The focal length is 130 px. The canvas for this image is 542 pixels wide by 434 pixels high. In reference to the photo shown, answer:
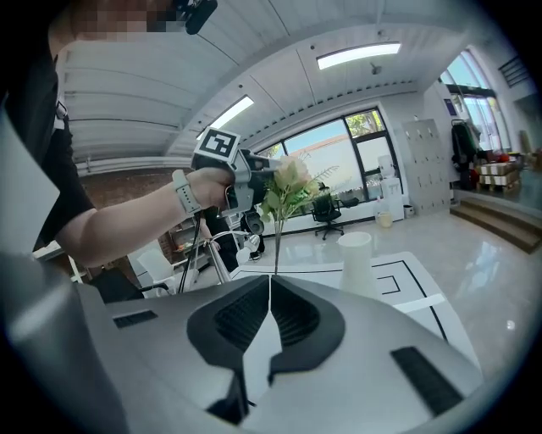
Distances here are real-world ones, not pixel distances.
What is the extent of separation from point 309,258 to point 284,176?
6.836ft

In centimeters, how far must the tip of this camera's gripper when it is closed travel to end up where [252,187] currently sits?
16.9

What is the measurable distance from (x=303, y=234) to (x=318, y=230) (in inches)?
14.79

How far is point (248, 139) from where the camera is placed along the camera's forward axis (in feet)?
10.550

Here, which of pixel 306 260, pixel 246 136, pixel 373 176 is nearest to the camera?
pixel 306 260

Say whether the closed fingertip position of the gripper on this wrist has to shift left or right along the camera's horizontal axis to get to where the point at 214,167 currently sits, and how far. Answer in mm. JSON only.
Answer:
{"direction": "left", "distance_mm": 89}

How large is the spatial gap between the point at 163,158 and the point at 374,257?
4017mm

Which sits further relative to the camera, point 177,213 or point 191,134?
point 191,134

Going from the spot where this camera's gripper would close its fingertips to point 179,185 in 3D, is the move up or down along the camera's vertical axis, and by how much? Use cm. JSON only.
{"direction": "up", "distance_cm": 9.7}

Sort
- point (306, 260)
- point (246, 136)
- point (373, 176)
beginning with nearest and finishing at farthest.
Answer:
1. point (306, 260)
2. point (373, 176)
3. point (246, 136)

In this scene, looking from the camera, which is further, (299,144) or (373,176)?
(299,144)

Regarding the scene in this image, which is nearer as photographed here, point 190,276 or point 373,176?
point 190,276

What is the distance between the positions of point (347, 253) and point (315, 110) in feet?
11.071

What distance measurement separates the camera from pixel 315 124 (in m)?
2.697

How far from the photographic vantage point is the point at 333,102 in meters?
2.149

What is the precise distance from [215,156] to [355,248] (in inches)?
10.54

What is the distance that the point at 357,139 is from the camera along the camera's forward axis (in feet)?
8.075

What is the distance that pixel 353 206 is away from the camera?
9.103ft

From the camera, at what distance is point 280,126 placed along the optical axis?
9.145ft

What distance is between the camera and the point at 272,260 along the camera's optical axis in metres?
2.328

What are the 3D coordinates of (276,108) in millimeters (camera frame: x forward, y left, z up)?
(2217, -83, 2218)

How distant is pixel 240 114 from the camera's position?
6.947ft

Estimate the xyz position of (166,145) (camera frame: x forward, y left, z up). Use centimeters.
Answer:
(198.8, 218.5, 141.8)

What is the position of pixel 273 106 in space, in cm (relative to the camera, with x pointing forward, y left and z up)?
(214.6, -2.9, 219.6)

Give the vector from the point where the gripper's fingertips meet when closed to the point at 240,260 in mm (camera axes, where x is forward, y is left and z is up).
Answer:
(337, 108, -117)

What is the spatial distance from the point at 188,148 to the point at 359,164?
163.24 inches

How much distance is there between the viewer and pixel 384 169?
1.948 metres
